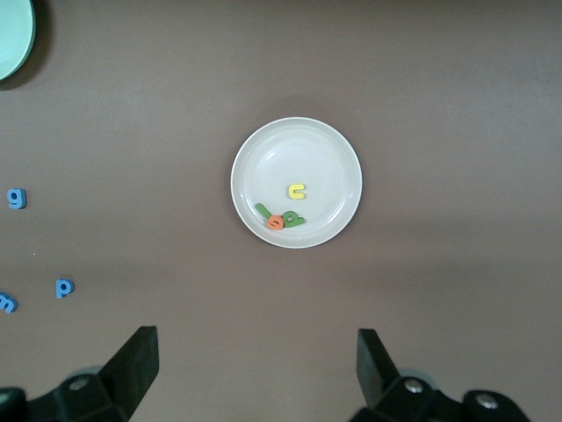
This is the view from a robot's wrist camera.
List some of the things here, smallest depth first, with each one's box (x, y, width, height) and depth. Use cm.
1. white plate: [231, 117, 131, 132]; 52.9 cm
2. yellow letter: [289, 184, 17, 16]; 53.3 cm
3. orange letter: [266, 215, 18, 15]; 53.5 cm
4. blue letter: [7, 188, 19, 21]; 55.1 cm
5. blue letter: [56, 279, 19, 20]; 58.0 cm
6. blue letter: [0, 292, 18, 22]; 58.3 cm

